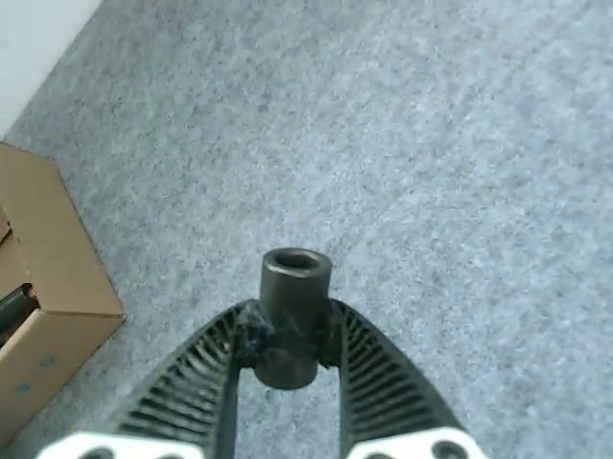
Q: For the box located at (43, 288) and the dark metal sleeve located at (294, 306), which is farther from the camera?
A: The box
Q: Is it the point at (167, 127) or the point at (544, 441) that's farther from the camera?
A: The point at (167, 127)
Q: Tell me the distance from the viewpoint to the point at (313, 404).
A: Approximately 7.6 in
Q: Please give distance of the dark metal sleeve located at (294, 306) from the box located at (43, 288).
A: Approximately 7.1 in
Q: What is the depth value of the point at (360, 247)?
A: Approximately 8.0 in
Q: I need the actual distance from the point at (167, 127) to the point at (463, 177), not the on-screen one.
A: Approximately 7.4 in
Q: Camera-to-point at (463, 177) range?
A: Approximately 7.4 in
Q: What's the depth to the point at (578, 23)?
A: Approximately 7.2 in
